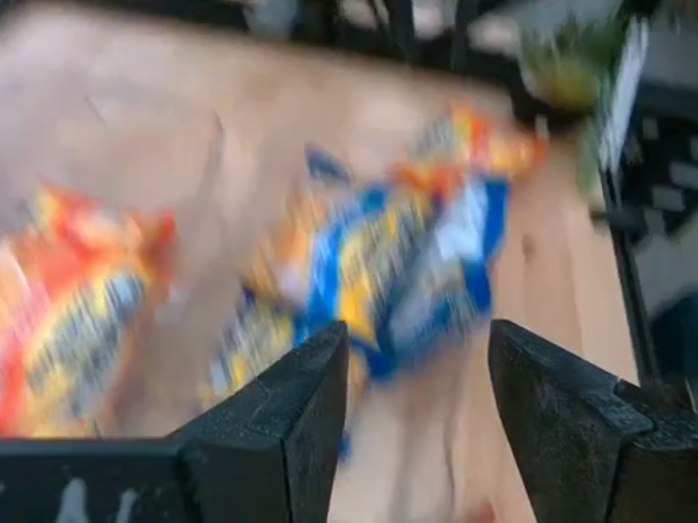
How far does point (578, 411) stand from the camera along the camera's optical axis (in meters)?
0.066

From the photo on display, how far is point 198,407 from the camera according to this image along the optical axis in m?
0.324

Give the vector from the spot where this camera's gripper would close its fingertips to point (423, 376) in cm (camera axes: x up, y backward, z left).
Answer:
(-6.6, -23.9, -3.9)

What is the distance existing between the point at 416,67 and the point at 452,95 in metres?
0.065

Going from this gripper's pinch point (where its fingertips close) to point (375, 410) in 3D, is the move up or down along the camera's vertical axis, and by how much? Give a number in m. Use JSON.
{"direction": "down", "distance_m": 0.085}

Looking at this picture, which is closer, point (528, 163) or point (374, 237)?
point (374, 237)

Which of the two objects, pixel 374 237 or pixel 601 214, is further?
pixel 601 214

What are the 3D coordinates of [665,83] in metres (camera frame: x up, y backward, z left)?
(0.240, -0.605, -0.426)

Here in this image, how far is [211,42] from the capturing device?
0.602 m

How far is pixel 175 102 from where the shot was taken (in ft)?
1.728

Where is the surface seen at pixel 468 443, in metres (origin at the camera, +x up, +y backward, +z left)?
(-0.126, -0.318, -0.083)

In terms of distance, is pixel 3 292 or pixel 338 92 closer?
pixel 3 292

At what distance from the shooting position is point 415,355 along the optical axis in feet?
0.993

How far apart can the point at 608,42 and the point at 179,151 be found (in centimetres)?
46.5

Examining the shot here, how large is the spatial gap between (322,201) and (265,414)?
0.303 m

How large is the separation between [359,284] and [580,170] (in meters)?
0.336

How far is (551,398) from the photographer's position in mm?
73

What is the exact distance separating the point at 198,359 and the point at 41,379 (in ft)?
0.316

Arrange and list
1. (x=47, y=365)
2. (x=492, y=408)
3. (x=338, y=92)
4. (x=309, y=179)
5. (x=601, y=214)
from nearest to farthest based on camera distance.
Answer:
(x=47, y=365) → (x=492, y=408) → (x=309, y=179) → (x=601, y=214) → (x=338, y=92)

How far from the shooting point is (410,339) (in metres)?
0.293

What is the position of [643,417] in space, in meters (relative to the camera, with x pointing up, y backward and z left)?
(-0.021, -0.060, -0.039)

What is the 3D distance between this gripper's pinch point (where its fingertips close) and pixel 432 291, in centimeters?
16.8

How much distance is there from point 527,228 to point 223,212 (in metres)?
0.288

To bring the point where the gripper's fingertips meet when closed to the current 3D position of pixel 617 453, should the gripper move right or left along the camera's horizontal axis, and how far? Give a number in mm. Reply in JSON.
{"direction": "right", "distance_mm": 17}

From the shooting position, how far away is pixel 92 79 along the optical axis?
53.9 centimetres

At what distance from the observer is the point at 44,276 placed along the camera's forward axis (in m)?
0.300

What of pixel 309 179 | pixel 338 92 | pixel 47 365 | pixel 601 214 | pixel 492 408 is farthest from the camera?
pixel 338 92
